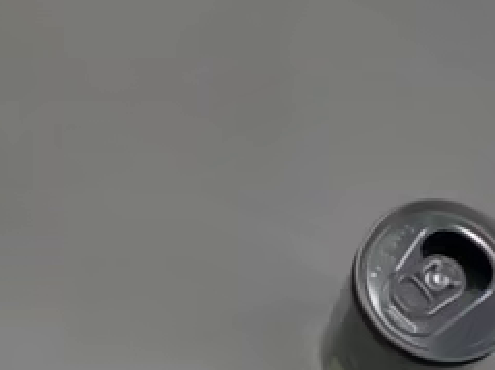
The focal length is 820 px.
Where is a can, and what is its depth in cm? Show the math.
Location: (423, 294)
Endpoints: (365, 243), (463, 366)
Apparent size = √((463 − 365)² + (366 − 243)²) = 157 px
True size ≈ 4.6 cm
Distance from the camera = focal length × true size / apparent size = 820 × 4.6 / 157 = 24.0 cm
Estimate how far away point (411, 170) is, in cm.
37.6
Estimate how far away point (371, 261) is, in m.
0.255
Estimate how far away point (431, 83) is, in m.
0.395
